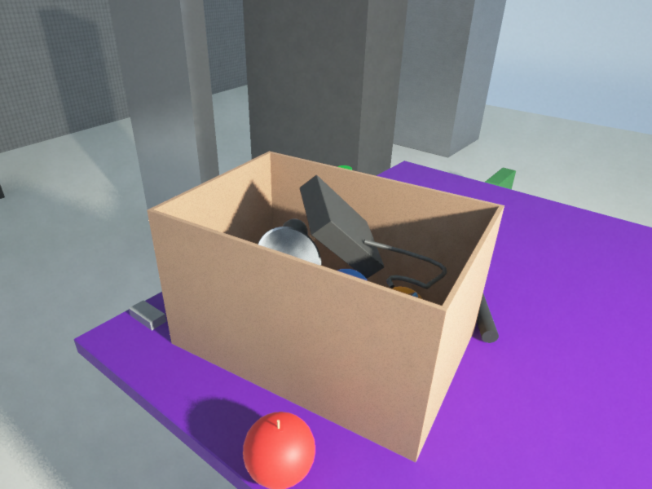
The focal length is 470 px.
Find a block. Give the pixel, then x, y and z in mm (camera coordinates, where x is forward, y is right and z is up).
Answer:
(147, 314), at (722, -275, -109)

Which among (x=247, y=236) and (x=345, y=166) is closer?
(x=247, y=236)

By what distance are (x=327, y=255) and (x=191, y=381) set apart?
30.4cm

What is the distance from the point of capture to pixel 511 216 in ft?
3.562

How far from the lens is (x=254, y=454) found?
0.474 metres

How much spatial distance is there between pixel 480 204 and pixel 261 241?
299 millimetres

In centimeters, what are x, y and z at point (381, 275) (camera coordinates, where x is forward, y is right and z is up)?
(76.6, 9.0, -5.0)

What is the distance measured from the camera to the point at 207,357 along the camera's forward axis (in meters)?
0.659

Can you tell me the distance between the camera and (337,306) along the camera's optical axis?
0.489m

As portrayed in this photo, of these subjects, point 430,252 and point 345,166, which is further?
point 345,166

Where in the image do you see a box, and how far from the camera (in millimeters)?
(339, 227), 575 millimeters

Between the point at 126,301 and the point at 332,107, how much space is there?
114.1cm

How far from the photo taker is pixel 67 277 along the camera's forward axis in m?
2.029

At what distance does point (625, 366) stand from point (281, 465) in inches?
20.66

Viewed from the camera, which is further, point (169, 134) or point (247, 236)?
point (169, 134)

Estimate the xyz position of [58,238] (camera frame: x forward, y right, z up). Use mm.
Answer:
(2311, -1324, 30)

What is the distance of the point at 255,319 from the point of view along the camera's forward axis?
56.7 centimetres

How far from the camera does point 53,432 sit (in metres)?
1.364

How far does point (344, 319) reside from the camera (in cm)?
49.2
